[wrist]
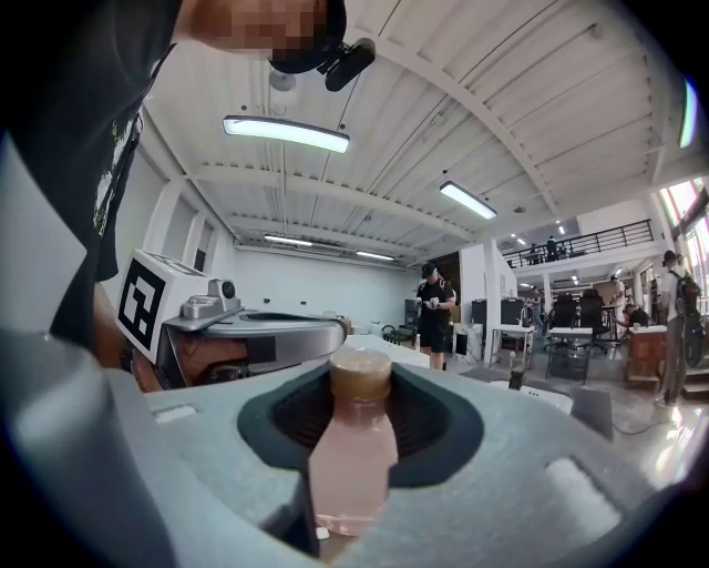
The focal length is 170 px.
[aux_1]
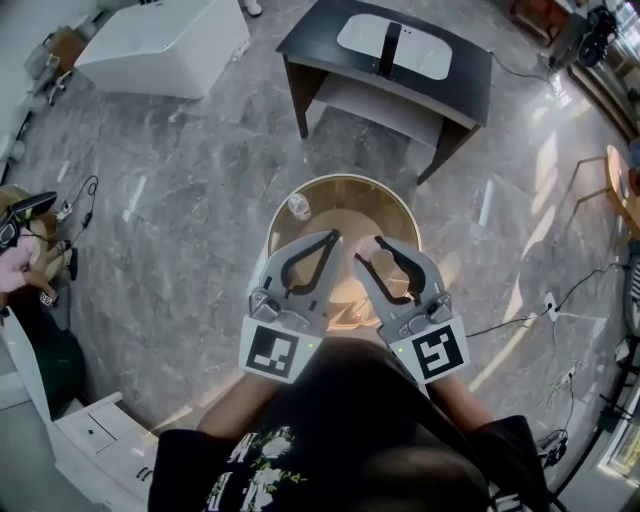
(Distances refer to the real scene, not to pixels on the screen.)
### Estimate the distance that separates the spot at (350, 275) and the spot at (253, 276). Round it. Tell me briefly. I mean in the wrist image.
Roughly 3.0 m.

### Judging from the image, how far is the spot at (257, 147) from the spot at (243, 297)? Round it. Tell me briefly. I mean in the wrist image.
It comes to 4.3 m.

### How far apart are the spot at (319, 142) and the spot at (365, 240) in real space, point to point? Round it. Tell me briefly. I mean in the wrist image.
My estimate is 3.3 m.

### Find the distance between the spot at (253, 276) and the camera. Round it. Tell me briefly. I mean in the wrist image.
Roughly 4.6 m.

